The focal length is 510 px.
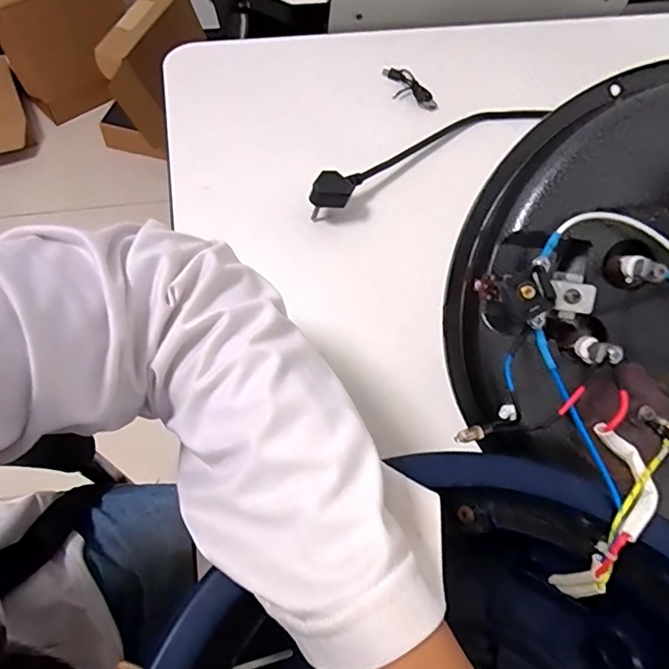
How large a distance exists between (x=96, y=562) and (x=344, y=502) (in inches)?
14.34

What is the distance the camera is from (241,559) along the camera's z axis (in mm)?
185

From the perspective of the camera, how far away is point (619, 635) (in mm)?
290

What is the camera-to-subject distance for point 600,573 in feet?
0.827

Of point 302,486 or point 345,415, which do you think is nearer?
point 302,486

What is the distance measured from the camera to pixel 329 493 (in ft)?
0.589

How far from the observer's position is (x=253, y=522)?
0.187 metres

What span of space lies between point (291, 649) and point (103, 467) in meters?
0.360

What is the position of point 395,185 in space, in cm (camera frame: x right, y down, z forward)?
(5.4, -13.5, 46.3)

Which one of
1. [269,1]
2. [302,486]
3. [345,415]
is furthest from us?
[269,1]

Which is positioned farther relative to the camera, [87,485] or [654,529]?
[87,485]

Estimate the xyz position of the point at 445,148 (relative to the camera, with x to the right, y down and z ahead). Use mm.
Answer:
(103, -177, 489)

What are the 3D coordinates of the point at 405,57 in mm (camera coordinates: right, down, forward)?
(75, -301, 551)

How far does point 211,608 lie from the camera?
206 mm

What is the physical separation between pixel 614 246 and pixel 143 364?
235mm

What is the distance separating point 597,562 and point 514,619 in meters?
0.066

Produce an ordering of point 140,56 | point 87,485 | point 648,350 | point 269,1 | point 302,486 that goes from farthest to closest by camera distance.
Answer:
point 140,56 > point 269,1 > point 87,485 > point 648,350 > point 302,486

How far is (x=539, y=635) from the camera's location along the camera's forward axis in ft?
0.955

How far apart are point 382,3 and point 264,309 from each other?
0.556m

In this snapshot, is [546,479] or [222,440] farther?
[546,479]

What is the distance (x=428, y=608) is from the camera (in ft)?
0.543

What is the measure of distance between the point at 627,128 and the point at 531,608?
254 mm

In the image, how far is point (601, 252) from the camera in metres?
0.268
